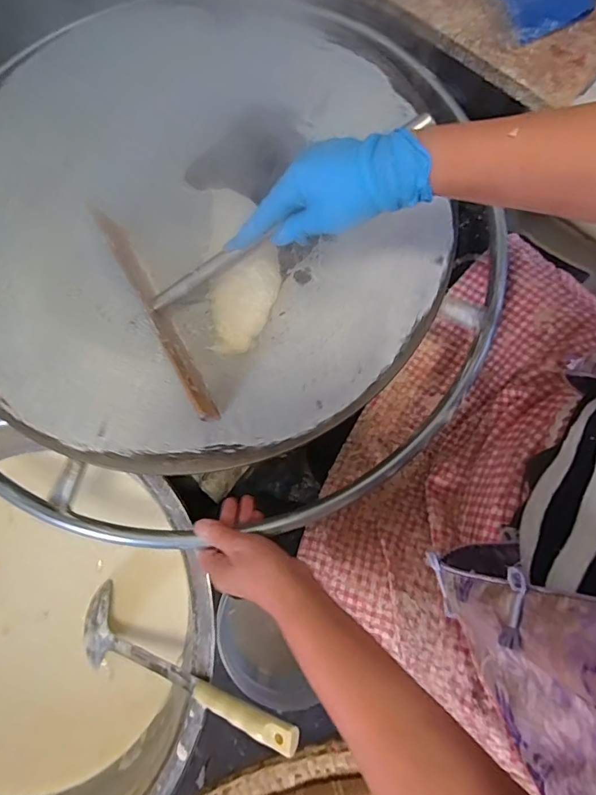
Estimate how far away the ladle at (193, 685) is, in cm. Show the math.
Opposite edges: (90, 601), (290, 759)
Actual span ≈ 30.8 cm
Apparent span = √((290 - 90)² + (759 - 601)²) = 255 px
Focal length ≈ 450 px
Depth = focal length × actual span / apparent span = 450 × 30.8 / 255 = 54.4 cm
